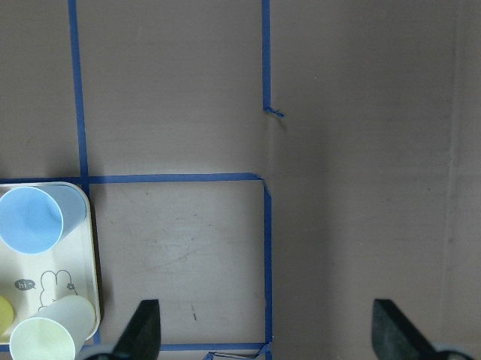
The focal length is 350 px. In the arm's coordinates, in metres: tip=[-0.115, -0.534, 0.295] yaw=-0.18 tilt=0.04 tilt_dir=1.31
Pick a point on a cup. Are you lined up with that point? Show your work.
Cup: at (39, 215)
Where the gripper would land: (253, 207)
Error right in the picture ≈ -0.274 m
Error up in the picture ≈ -0.002 m
Picture right, in the arm's axes = (cos(yaw), sin(yaw)) = (cos(-0.18), sin(-0.18)) = (0.984, -0.179)
Picture up, in the arm's axes = (-sin(yaw), cos(yaw)) = (0.179, 0.984)
Move = error right × picture right + error up × picture up = -0.274 × (0.984, -0.179) + (-0.002) × (0.179, 0.984) = (-0.270, 0.047) m
Target = tip + move = (-0.115, -0.534) + (-0.270, 0.047) = (-0.385, -0.487) m
Distance to move = √((-0.270)² + 0.047²) = 0.274 m
Lined up (within 0.02 m)? 0.274 ≥ 0.02, so no
